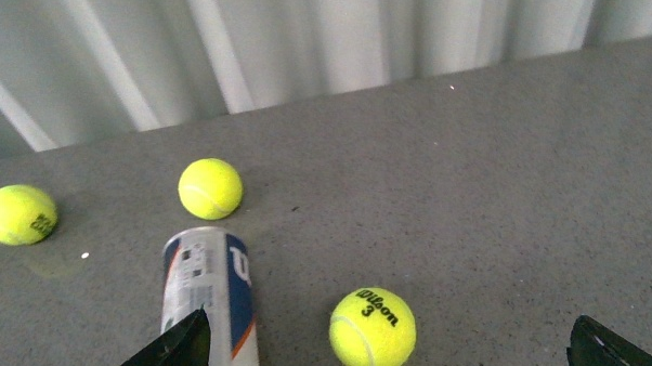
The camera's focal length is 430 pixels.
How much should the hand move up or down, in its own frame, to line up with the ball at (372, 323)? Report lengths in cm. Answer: down: 14.4cm
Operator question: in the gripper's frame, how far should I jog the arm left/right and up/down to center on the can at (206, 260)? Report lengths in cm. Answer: left: 12.4cm and down: 13.0cm
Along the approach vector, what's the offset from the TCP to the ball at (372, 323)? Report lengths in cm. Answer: 15.8cm
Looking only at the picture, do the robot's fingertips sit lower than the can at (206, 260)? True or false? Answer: true
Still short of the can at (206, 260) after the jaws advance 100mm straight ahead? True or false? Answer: true
